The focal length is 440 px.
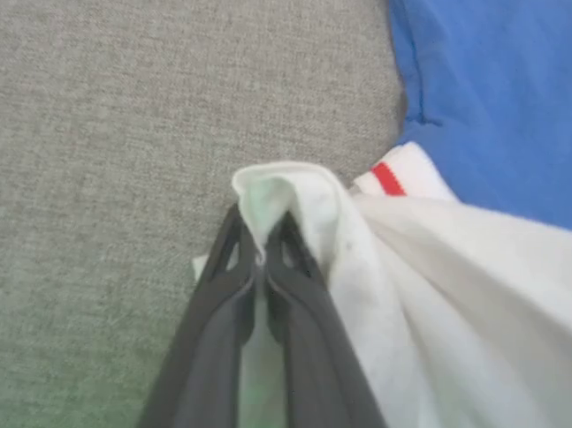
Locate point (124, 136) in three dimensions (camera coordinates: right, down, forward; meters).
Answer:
(-0.043, -0.021, 0.110)

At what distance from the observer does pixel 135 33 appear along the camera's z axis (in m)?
0.126

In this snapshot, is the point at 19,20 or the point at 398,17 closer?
the point at 19,20

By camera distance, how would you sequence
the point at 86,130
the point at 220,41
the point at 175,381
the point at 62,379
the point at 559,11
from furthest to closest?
the point at 559,11
the point at 220,41
the point at 86,130
the point at 62,379
the point at 175,381

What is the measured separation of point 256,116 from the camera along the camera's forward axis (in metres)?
0.122

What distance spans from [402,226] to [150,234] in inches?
2.35

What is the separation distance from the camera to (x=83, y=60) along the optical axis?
0.118 meters

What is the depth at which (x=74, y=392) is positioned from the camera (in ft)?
0.278

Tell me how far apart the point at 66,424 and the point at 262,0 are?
136 millimetres

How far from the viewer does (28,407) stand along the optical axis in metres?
0.082

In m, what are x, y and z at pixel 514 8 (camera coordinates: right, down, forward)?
(0.089, -0.080, 0.168)

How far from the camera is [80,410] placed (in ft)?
0.275

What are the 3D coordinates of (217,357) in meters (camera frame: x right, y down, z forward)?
(-0.010, 0.021, 0.065)

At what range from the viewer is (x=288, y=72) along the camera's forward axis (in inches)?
5.18

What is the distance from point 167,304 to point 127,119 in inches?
2.05

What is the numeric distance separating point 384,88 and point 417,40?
0.077 ft

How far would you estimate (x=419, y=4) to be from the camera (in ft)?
0.489

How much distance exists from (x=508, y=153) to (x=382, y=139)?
36mm

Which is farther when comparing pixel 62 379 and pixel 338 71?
pixel 338 71

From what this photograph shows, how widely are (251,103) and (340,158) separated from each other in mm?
30

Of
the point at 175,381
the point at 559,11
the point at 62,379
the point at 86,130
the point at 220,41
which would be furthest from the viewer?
the point at 559,11

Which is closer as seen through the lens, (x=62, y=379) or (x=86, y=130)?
(x=62, y=379)

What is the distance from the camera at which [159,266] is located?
0.098 m
